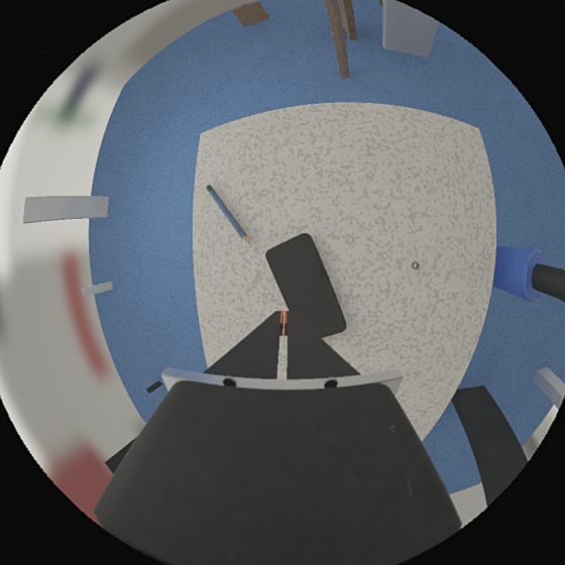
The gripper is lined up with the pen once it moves 8.5 centimetres left and 9.7 centimetres up.
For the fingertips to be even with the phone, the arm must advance 10.7 centimetres.
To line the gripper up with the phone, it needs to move 2.7 centimetres right.
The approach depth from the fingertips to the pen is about 14.3 centimetres.
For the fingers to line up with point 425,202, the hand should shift 18.1 centimetres right.
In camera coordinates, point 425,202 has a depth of 18.0 centimetres.
